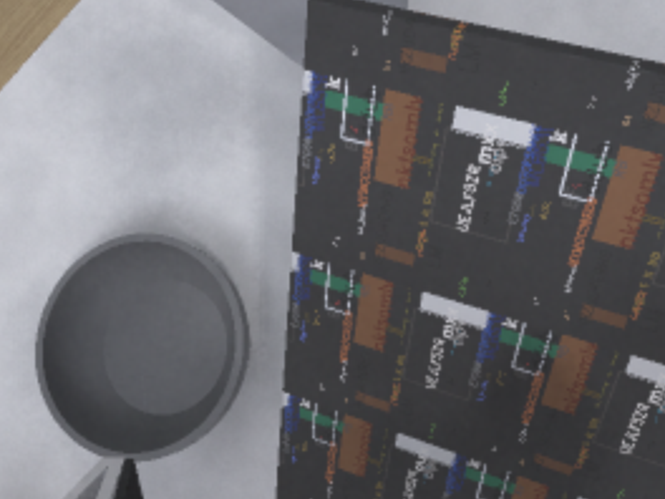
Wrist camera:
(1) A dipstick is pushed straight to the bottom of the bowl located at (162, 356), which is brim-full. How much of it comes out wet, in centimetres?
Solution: 2.4cm
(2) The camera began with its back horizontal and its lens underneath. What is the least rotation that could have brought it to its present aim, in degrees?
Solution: 16 deg
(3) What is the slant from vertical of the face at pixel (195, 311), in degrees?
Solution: 90 deg
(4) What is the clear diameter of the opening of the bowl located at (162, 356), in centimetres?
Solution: 7.7cm
